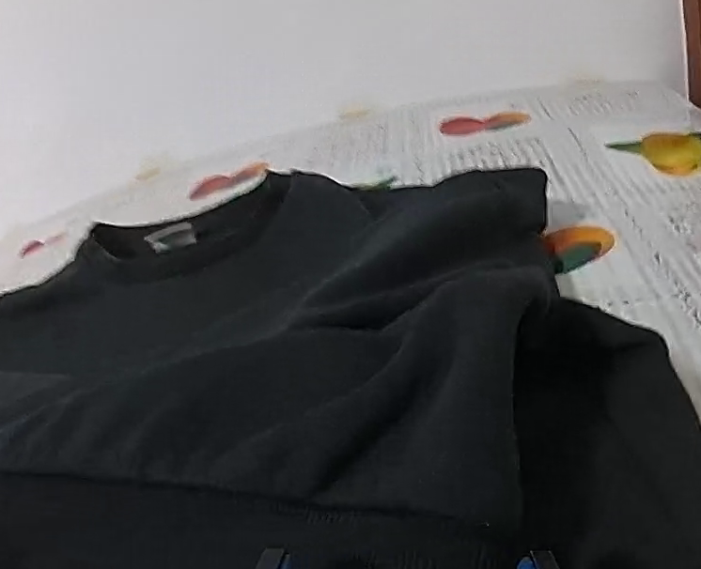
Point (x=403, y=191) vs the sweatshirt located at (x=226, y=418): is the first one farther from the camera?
Yes.

